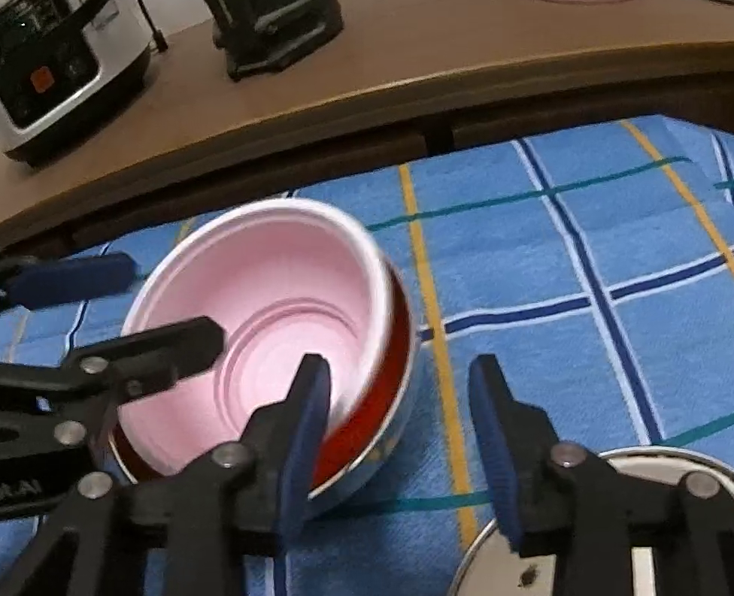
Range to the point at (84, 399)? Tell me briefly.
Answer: The point at (84, 399) is at a depth of 0.10 metres.
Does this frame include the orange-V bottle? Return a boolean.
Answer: false
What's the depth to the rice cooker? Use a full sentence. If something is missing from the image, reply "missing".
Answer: From the lens, the rice cooker is about 0.29 metres away.
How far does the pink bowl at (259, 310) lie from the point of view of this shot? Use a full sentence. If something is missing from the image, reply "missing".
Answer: In camera coordinates, the pink bowl at (259, 310) has a depth of 0.21 metres.
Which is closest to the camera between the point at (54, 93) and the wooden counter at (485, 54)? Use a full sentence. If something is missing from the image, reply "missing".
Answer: The nearer to the camera, of the point at (54, 93) and the wooden counter at (485, 54), is the wooden counter at (485, 54).
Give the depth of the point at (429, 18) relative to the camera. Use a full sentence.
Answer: The camera is separated from the point at (429, 18) by 0.34 metres.
